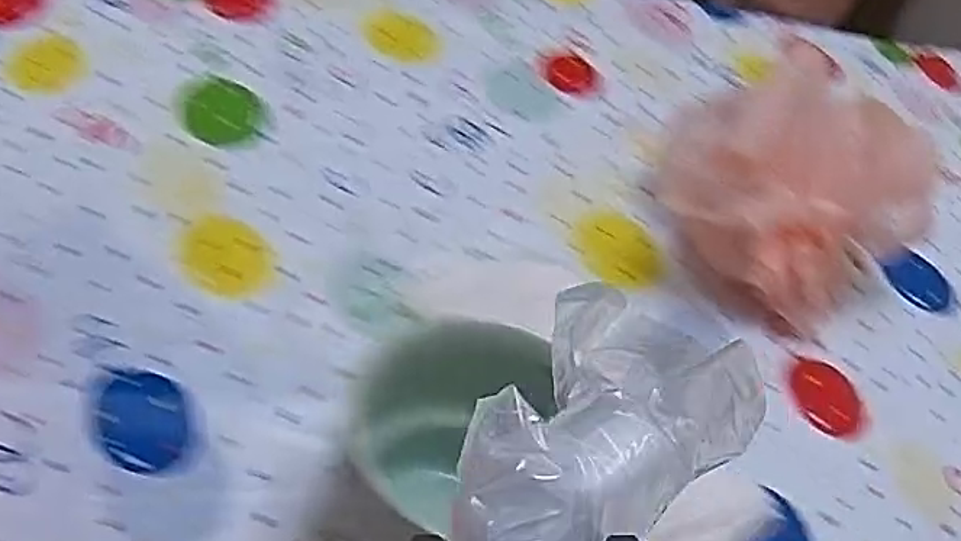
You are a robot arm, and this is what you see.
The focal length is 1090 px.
> Facing the same way as the lens, would the balloon-print cloth at (x=222, y=151) be off to your left or right?
Left
> Between saying the pale pink cloth at (x=793, y=171) is on the photo's right and saying it is on the photo's left, which is the mistake, the first or the second?
The second
> Would taping a card over the right half of the image leave the pale pink cloth at (x=793, y=171) mostly uncovered?
No
